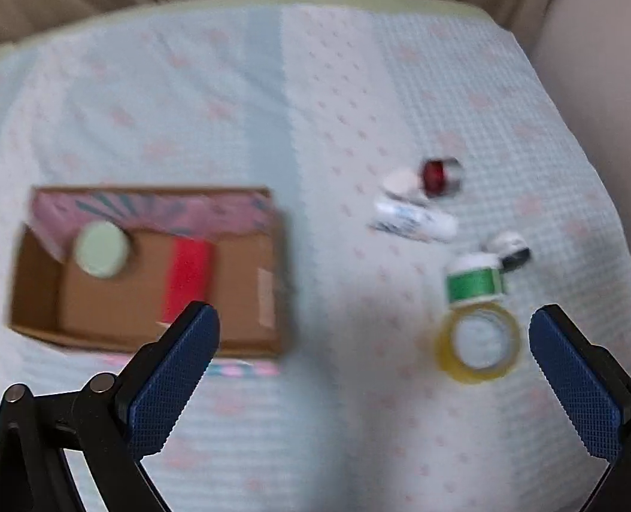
Estimate how far from the lens the spot at pixel (x=299, y=504) is. A rough figure will do. Answer in a sentence.
In camera coordinates, the spot at pixel (x=299, y=504) has a depth of 0.33 m.

What's the depth of the spot at pixel (x=240, y=244) in this frame? A rough figure will do. Answer in a sentence.
The z-distance from the camera to the spot at pixel (x=240, y=244) is 0.45 m.

The spot at pixel (x=240, y=244) is how far from the spot at pixel (x=553, y=193)? A rough figure will do. Answer in a sentence.
The direct distance between the spot at pixel (x=553, y=193) and the spot at pixel (x=240, y=244) works out to 0.47 m.

